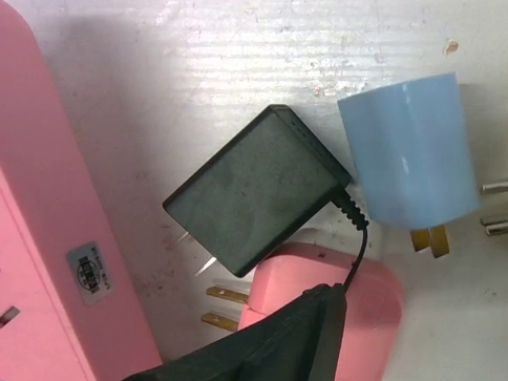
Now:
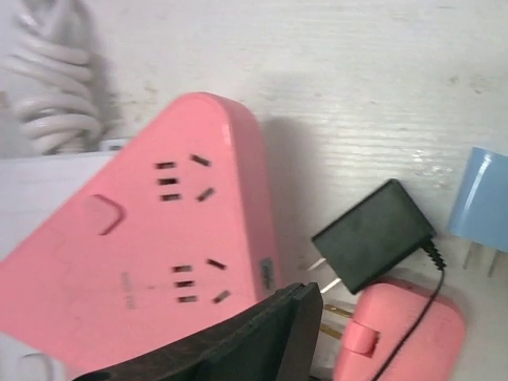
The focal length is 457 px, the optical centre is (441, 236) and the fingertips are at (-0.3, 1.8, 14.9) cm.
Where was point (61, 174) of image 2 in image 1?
out of view
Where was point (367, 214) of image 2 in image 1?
[242, 162]
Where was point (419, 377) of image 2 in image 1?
[350, 369]
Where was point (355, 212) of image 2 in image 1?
[221, 160]
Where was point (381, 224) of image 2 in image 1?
[266, 173]
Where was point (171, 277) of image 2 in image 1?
out of view
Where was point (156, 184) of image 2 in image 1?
out of view
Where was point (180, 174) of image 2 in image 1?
out of view
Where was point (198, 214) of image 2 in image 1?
out of view
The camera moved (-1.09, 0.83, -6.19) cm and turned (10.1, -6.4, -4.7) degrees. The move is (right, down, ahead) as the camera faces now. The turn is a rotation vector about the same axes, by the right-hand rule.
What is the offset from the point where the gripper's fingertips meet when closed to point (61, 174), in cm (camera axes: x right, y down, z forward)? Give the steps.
Match in image 1: out of view, so can't triangulate
Depth by eye ~ 21.0 cm
Right of the camera ~ -17.8 cm
Down from the camera ~ -2.9 cm
From the fingertips = (right, down, depth) - fingertips = (-17.8, -2.9, 21.0) - (-0.3, 1.8, 14.9) = (-17.5, -4.7, 6.1) cm
Between the fingers? no
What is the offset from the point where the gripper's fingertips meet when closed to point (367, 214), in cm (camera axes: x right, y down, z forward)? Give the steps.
Match in image 1: (242, 162)
Lens distortion: small
With the camera's turn undone = (242, 162) rotated by (-10.1, 6.4, 4.7) degrees = (306, 231)
Parallax in x = 306 - 367 = -61 px
Pixels from centre = 306 - 441 = -135 px
Depth = (focal length * move right - pixels from centre * move ahead) / parallax = (457 * (-1.09) - (-135) * (-6.19)) / (-61) = (-498.13 - 835.65) / (-61) = -1333.78 / (-61) = 21.9 cm
Right of the camera = (x - centre x) * depth / focal length = (367 - 441) * 21.9 / 457 = -3.5 cm
Down from the camera = (y - centre y) * depth / focal length = (214 - 236) * 21.9 / 457 = -1.1 cm
From the fingertips = (right, down, depth) - fingertips = (-3.5, -1.1, 21.9) - (-0.3, 1.8, 14.9) = (-3.2, -2.9, 7.0) cm
Between the fingers? no
